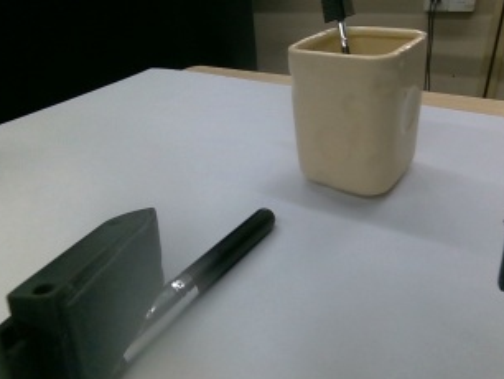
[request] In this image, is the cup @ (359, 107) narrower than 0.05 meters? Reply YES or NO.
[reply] NO.
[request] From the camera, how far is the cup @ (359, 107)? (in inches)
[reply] 9.1 inches.
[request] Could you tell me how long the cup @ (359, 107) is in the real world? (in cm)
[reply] 13.2 centimeters.
